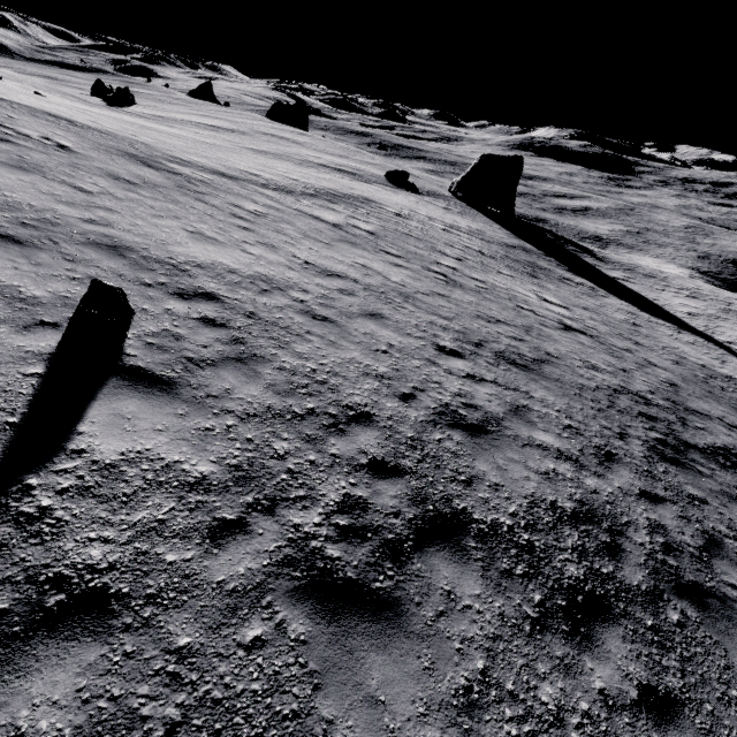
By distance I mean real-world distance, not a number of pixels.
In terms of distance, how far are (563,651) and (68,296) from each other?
8666 mm

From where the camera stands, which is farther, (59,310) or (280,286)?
(280,286)

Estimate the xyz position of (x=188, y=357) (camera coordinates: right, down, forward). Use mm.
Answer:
(-2919, -177, 5969)

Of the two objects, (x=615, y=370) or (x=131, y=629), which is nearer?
(x=131, y=629)

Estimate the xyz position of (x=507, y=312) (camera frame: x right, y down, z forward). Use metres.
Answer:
(5.21, -2.10, 13.84)

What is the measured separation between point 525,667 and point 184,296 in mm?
7836

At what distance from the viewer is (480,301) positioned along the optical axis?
45.5 feet

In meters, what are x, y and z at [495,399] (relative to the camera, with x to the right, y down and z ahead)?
(2.89, 0.69, 8.38)

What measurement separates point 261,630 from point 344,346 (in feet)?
17.6

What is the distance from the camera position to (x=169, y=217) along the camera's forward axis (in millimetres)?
10086

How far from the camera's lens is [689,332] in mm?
23859

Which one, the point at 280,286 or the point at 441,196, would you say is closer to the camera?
the point at 280,286

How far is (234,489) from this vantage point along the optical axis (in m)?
4.43

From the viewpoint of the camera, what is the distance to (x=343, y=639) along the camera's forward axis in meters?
3.66

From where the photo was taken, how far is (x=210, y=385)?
566cm

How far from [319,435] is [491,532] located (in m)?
2.89

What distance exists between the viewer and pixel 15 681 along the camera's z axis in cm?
265

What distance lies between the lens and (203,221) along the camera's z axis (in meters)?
10.8

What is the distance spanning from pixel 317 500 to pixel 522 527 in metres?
3.23

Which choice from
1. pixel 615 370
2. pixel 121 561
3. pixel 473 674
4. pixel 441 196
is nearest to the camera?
pixel 121 561

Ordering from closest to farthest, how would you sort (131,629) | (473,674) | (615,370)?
(131,629) < (473,674) < (615,370)

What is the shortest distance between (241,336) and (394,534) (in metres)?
4.40

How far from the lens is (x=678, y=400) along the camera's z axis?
12.8m
